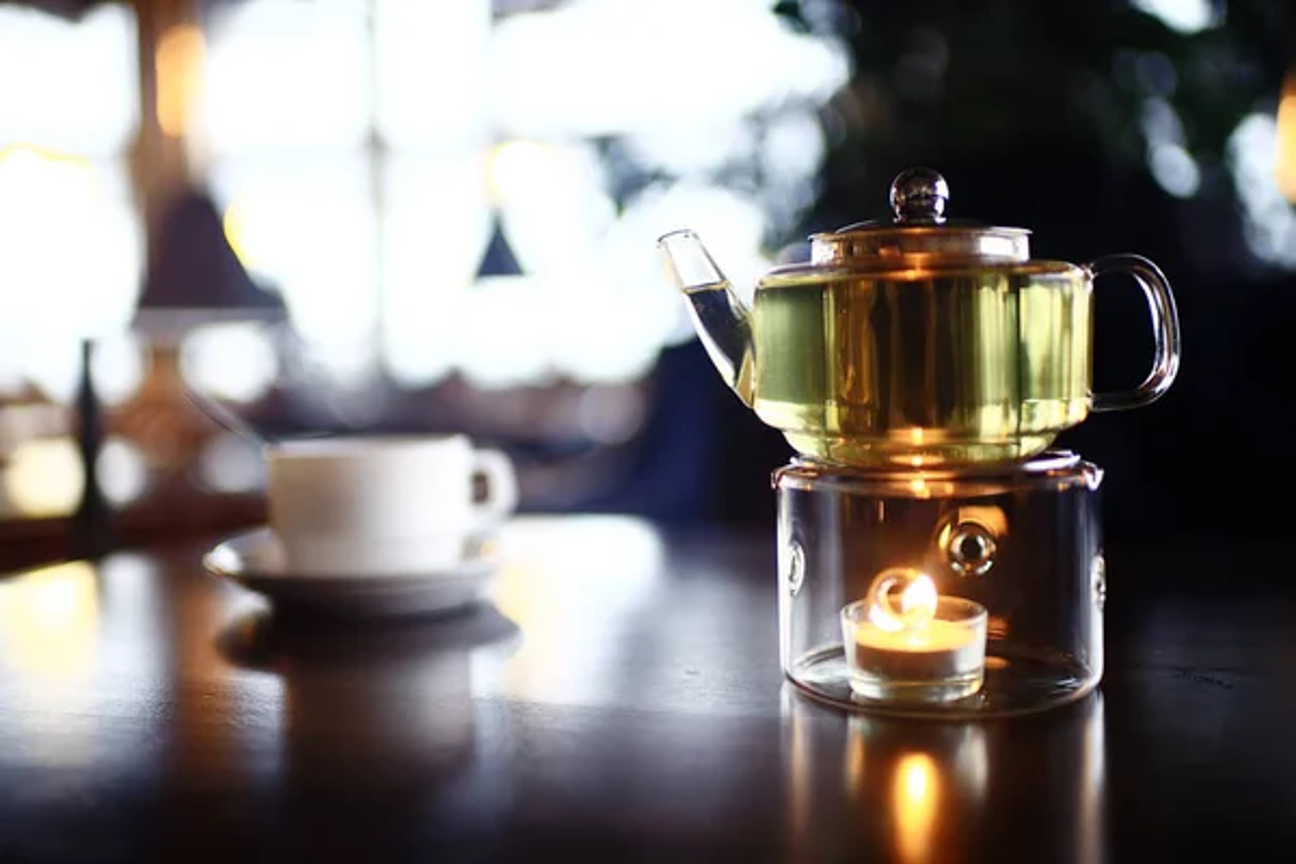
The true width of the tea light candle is 0.042 meters.
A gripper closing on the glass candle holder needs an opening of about 0.107 meters.
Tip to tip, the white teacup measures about 0.101 meters.
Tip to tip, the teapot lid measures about 0.069 meters.
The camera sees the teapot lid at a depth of 0.627 meters.
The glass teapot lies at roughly 0.613 meters from the camera.
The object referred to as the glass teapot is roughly 0.150 meters long.
